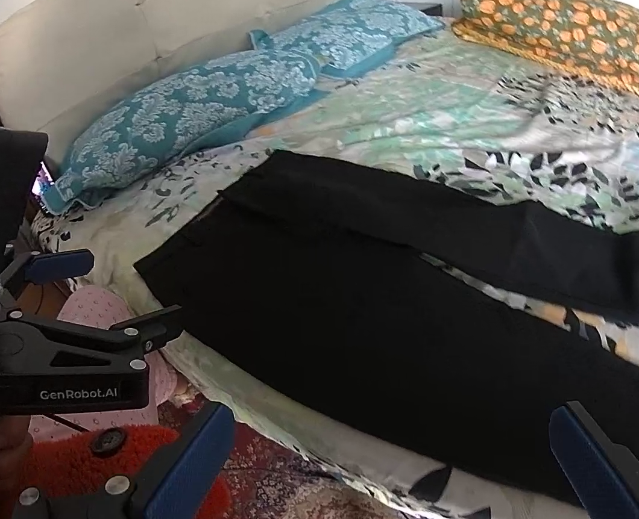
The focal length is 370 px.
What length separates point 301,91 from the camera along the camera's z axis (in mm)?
870

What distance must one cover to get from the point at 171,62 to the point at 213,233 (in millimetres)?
665

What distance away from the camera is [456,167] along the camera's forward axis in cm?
58.1

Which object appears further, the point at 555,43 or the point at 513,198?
the point at 555,43

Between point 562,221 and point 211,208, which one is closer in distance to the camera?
point 562,221

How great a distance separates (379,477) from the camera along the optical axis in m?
0.280

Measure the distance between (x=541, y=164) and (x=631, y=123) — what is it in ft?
1.269

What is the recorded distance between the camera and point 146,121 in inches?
28.16

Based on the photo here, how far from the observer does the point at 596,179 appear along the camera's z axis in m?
0.488

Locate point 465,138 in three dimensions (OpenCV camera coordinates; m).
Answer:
(0.265, -0.235, 0.635)

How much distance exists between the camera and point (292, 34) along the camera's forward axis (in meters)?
1.072

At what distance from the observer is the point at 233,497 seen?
658mm

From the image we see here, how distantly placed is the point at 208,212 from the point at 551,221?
0.505 meters

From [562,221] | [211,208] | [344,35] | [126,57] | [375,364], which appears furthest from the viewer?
[344,35]

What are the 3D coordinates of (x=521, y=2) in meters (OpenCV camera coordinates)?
(0.550, -0.811, 0.799)

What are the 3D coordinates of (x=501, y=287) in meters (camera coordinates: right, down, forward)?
(0.199, 0.029, 0.373)

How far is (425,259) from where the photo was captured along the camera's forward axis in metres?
0.427

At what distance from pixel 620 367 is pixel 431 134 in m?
0.536

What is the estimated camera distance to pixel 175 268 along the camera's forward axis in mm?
489

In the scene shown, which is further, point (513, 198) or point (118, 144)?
point (118, 144)

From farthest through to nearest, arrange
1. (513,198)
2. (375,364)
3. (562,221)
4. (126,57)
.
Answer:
(126,57), (513,198), (562,221), (375,364)

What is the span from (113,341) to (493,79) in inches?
41.24

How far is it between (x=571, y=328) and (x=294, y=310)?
299mm
